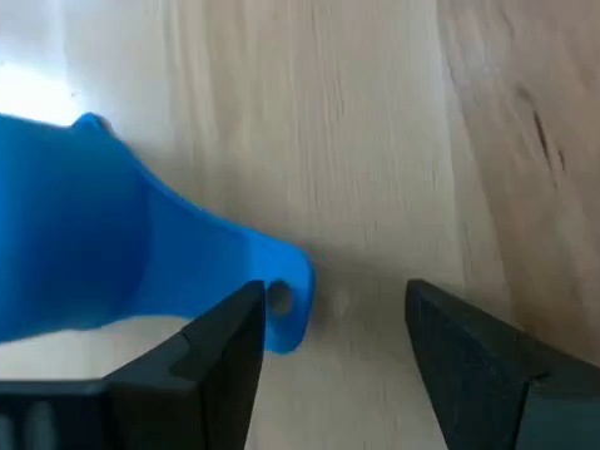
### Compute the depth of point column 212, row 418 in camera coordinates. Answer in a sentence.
The camera is separated from point column 212, row 418 by 2.4 inches.

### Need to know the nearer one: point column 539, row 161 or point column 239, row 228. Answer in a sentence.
Depth-wise, of point column 539, row 161 and point column 239, row 228, the nearer is point column 539, row 161.

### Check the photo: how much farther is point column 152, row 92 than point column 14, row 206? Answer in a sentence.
The range offset of point column 152, row 92 beyond point column 14, row 206 is 1.7 inches.

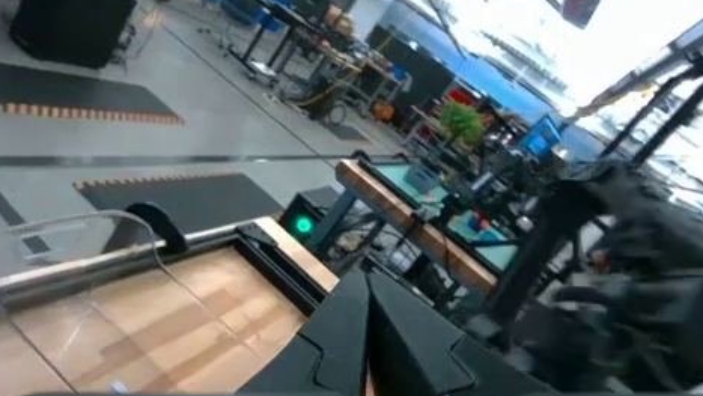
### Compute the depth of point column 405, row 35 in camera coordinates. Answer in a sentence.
The camera is separated from point column 405, row 35 by 191.1 inches.

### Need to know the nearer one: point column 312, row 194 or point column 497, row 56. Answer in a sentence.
Depth-wise, of point column 312, row 194 and point column 497, row 56, the nearer is point column 312, row 194.

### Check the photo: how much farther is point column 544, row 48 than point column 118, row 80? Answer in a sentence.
The range offset of point column 544, row 48 beyond point column 118, row 80 is 40.4 inches.

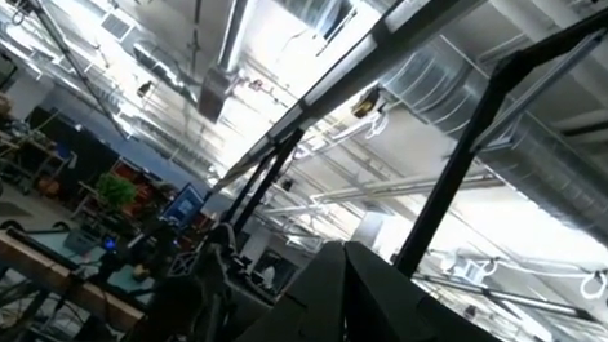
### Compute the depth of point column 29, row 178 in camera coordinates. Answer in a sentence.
The camera is separated from point column 29, row 178 by 200.1 inches.

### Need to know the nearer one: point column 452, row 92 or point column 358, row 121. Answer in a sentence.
Depth-wise, of point column 452, row 92 and point column 358, row 121, the nearer is point column 452, row 92.

